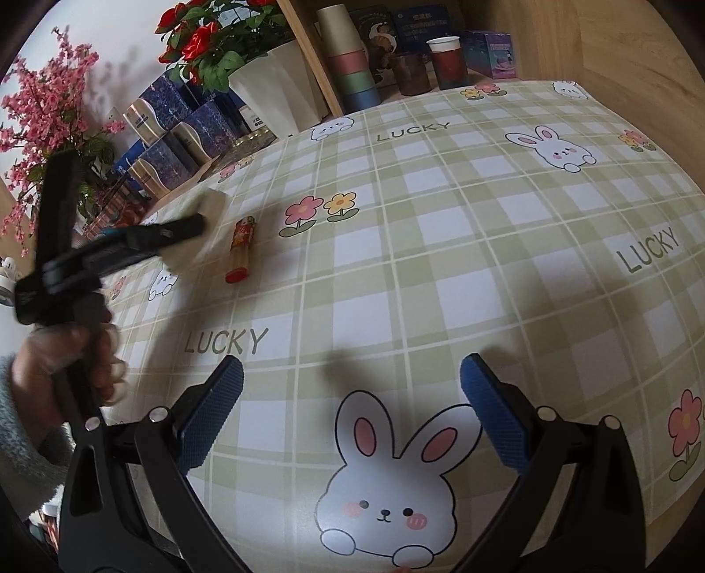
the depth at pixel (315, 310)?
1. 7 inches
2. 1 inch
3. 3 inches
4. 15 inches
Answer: 1.
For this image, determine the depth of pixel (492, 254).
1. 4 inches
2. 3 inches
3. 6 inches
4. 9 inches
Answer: 3.
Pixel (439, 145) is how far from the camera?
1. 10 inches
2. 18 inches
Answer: 1.
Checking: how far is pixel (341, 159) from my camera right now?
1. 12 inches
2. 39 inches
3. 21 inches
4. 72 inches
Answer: 1.
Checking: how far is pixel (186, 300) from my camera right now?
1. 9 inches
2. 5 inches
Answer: 1.
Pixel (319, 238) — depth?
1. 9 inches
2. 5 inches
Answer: 1.
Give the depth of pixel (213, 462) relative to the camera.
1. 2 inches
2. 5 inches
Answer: 2.
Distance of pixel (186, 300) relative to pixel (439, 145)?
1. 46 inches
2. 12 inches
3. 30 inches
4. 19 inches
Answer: 2.
